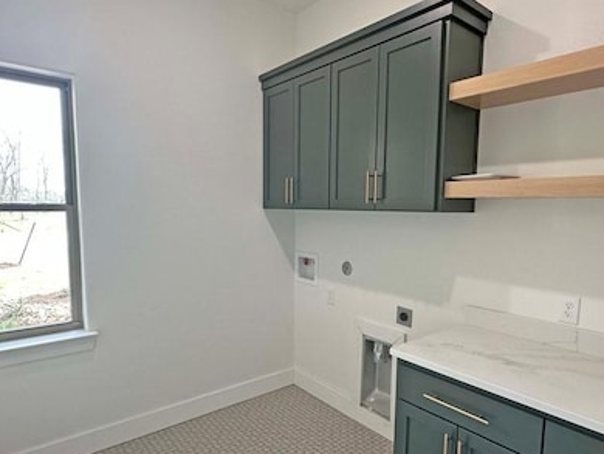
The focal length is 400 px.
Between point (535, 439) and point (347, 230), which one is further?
point (347, 230)

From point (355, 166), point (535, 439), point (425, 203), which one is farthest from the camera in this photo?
point (355, 166)

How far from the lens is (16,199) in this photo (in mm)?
2279

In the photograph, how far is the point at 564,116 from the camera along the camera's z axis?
69.7 inches

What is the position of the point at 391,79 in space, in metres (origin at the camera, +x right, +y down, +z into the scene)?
(0.47, -0.76, 2.12)

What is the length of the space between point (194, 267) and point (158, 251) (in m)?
0.28

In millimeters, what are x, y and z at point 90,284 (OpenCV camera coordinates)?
(-1274, 355, 2458)

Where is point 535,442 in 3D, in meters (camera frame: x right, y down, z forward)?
(0.78, 0.72, 1.28)

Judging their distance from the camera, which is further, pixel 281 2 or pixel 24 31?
pixel 281 2

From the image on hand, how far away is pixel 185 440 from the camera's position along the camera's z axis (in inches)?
102

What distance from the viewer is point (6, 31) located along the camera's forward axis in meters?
2.17

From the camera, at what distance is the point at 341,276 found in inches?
116

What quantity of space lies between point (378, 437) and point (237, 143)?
2.29 meters

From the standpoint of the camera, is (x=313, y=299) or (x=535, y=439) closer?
(x=535, y=439)

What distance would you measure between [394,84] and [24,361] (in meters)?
2.51

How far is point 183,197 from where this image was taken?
2.79 metres

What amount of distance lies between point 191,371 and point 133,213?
46.8 inches

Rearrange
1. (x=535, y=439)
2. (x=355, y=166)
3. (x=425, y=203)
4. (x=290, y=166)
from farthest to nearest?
(x=290, y=166), (x=355, y=166), (x=425, y=203), (x=535, y=439)

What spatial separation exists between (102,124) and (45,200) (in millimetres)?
550

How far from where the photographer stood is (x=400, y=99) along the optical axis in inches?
81.5

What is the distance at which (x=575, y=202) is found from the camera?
68.5 inches

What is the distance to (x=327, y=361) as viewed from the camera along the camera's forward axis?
10.1 feet

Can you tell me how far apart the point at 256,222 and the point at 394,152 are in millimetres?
1380
